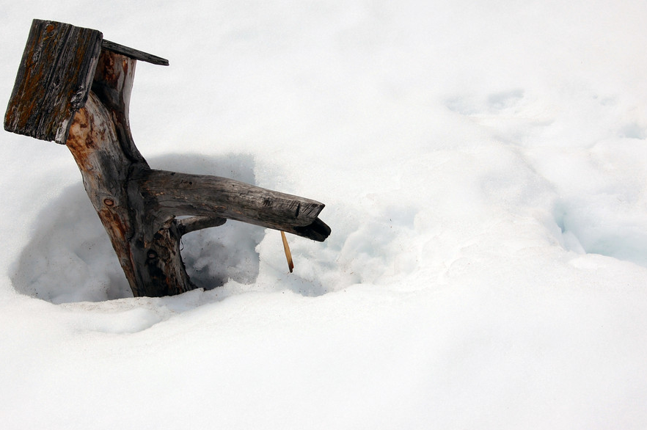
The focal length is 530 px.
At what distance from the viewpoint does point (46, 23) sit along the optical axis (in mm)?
2110

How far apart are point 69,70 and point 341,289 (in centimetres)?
155

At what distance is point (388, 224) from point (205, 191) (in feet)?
3.19

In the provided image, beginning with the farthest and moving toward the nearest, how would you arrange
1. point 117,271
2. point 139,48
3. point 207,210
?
point 139,48 > point 117,271 > point 207,210

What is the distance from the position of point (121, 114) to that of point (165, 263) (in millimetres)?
791

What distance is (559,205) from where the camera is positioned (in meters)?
2.96

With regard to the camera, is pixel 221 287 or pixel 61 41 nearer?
pixel 61 41

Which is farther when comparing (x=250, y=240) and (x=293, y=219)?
(x=250, y=240)

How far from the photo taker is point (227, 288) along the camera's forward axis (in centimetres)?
270

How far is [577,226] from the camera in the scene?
2936mm

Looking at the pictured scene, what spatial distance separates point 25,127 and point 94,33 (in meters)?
0.46

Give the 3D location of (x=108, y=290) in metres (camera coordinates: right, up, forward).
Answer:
(-1.20, -0.43, 2.92)

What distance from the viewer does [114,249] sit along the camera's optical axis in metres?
2.64

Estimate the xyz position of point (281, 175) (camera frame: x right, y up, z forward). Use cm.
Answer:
(-25, 23, 312)

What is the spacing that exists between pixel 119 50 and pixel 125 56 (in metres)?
0.12

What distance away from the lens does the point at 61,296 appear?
2.73 meters

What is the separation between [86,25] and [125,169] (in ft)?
8.18

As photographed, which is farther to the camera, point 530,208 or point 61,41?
point 530,208

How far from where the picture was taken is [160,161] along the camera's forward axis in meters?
3.21

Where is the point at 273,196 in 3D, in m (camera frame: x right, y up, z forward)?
(-0.22, 0.08, 2.27)

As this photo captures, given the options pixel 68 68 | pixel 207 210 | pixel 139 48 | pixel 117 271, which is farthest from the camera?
pixel 139 48

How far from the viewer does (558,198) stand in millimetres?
2976

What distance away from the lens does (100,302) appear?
2.48 meters
